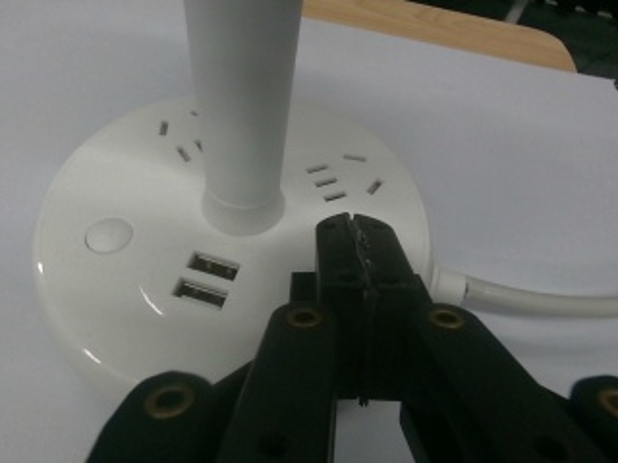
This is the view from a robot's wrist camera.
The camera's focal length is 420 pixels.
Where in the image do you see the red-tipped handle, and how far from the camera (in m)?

no red-tipped handle in this image

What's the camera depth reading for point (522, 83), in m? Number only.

0.244

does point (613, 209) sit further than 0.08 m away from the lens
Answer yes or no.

yes

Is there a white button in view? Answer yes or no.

yes

